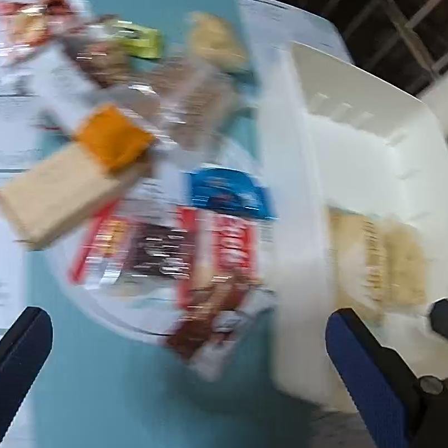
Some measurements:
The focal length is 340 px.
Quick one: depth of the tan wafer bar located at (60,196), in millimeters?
approximately 246 millimeters
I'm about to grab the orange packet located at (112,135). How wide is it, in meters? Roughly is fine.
approximately 0.05 meters
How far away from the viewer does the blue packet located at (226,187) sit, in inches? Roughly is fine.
approximately 11 inches
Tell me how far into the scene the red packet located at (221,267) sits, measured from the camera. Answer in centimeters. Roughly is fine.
approximately 26 centimeters
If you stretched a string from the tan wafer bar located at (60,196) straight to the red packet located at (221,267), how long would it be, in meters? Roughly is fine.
approximately 0.14 meters
